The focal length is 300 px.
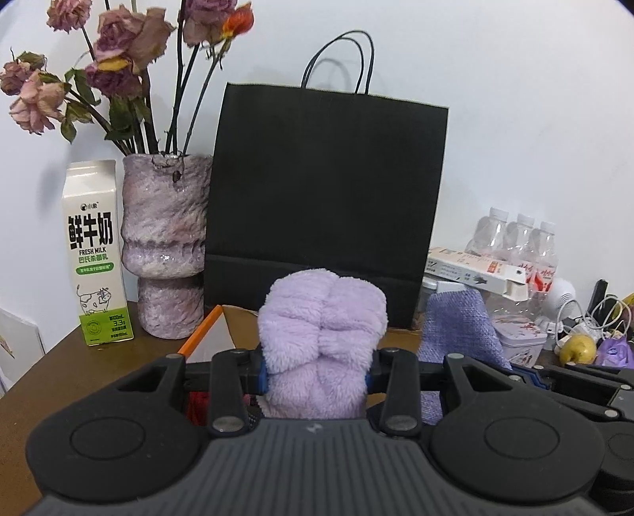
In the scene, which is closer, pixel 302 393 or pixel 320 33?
pixel 302 393

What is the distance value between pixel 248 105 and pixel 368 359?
0.934ft

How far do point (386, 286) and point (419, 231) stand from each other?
72mm

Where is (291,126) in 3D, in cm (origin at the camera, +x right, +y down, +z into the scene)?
(-2.5, -14.4, 28.6)

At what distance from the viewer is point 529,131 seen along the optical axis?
0.369 m

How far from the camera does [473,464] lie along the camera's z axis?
0.041m

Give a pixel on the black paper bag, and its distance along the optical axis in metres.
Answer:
(325, 206), 0.307 metres

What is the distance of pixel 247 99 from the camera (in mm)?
278

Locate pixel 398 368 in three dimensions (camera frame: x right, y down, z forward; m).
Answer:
(0.028, 0.035, 0.092)

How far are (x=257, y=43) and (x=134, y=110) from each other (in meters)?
0.214

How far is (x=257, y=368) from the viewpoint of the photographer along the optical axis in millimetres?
101

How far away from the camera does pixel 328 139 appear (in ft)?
0.945

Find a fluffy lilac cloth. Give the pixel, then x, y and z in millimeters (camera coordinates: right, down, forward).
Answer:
[322,314], at (3, 20, 116)

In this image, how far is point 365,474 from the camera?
44mm

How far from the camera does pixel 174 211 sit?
0.299 meters

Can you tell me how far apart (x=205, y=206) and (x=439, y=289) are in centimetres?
29.2

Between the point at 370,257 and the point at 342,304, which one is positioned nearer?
the point at 342,304

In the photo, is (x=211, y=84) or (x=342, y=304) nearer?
(x=342, y=304)

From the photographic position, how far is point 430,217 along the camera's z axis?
29.8 centimetres
